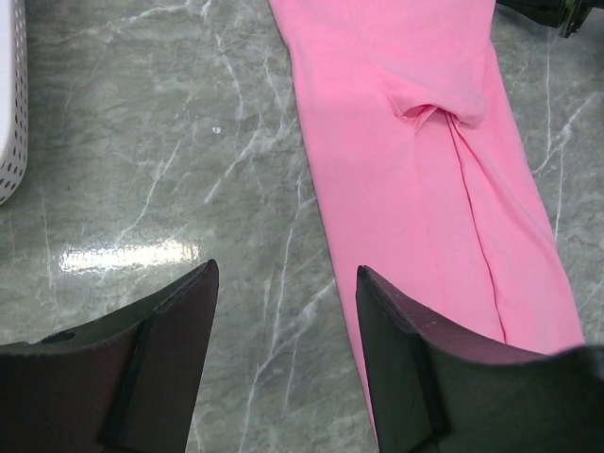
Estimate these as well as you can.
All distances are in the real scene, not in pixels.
Q1. Please estimate how far the spot at pixel <395, 357> lies from the spot at pixel <478, 62>.
A1. 41.0 cm

Q2. Which object has the greater depth, the spot at pixel <93, 112> or the spot at pixel <385, 79>?
A2. the spot at pixel <385, 79>

Q3. Which has more distance from the camera: the spot at pixel <478, 62> or the spot at pixel <42, 293>?
A3. the spot at pixel <478, 62>

Q4. Distance of the spot at pixel <395, 357> from the lens?
A4. 8.8 cm

Q5. Is the spot at pixel <329, 220> farther from the camera than the spot at pixel <22, 86>, or is it the other way around?
A5. the spot at pixel <329, 220>

Q6. Determine the distance from the spot at pixel <93, 112> to the spot at pixel <42, 293>.
A6. 14.8 cm

